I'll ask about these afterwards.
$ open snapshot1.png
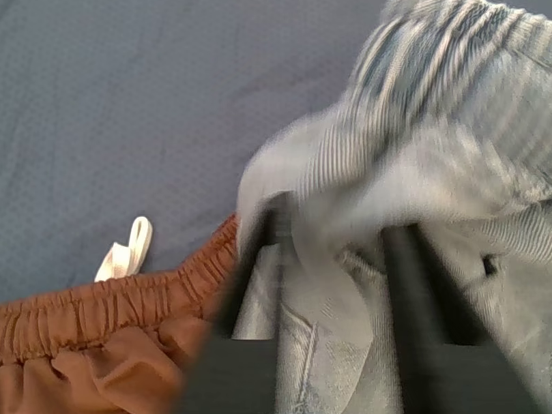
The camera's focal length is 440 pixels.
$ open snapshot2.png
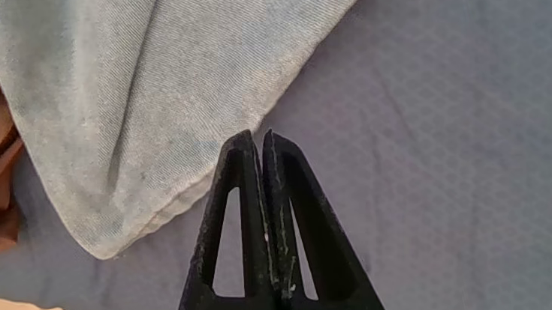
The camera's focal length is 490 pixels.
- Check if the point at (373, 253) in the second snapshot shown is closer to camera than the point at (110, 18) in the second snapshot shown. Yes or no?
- no
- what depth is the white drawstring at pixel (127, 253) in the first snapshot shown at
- 337 mm
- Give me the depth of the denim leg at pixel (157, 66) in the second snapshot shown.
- 270 mm
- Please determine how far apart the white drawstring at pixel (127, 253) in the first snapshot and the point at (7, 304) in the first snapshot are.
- 84 mm
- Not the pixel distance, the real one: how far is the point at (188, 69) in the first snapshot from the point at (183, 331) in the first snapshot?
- 278 mm
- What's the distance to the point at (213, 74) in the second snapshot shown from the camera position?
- 262 mm
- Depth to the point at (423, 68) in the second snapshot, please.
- 257 mm
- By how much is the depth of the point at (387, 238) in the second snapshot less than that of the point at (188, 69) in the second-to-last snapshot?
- 171 mm
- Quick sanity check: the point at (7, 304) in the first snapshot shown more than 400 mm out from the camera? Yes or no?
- no
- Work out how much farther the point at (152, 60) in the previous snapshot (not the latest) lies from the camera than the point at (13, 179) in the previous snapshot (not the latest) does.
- 73 mm
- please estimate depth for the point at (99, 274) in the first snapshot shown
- 329 mm
